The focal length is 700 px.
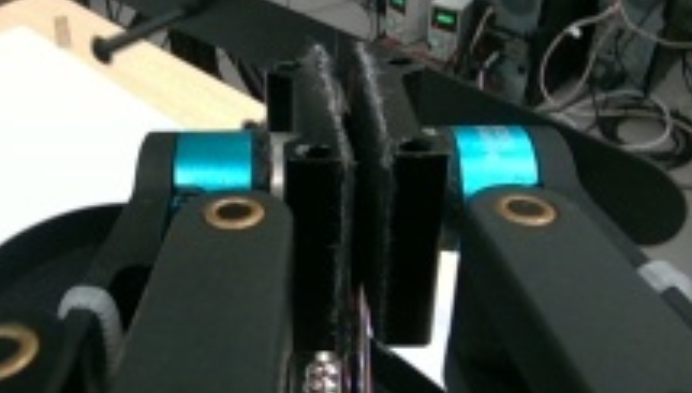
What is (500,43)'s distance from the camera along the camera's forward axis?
5.192 feet

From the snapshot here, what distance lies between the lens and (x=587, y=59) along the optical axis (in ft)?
5.45

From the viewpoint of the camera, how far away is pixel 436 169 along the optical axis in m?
0.09

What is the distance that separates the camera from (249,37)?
0.723 feet

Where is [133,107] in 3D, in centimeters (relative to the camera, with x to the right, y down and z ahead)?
(-15.7, -6.5, 50.2)

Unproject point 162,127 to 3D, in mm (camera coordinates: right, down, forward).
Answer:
(-131, -49, 485)

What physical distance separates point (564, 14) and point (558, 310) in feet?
5.26

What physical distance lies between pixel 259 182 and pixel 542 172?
36 mm

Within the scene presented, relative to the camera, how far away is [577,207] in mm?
78

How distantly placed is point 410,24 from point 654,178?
1.68 meters

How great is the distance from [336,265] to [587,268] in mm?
32

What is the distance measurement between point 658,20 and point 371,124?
162.7 centimetres

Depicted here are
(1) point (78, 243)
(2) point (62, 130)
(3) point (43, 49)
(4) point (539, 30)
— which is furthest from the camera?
(4) point (539, 30)

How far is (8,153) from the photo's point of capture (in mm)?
461

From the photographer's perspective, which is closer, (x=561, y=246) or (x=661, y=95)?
(x=561, y=246)

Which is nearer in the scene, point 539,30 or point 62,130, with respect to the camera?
point 62,130

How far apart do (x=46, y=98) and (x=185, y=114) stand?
0.11 m

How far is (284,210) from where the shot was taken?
0.08 metres

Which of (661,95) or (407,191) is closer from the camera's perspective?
(407,191)

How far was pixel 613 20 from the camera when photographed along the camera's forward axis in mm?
1569

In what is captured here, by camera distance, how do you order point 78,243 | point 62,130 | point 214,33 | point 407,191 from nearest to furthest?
point 407,191 < point 214,33 < point 78,243 < point 62,130

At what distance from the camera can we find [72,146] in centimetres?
46.6

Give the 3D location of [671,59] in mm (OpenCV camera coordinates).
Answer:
(769, -329, 1717)
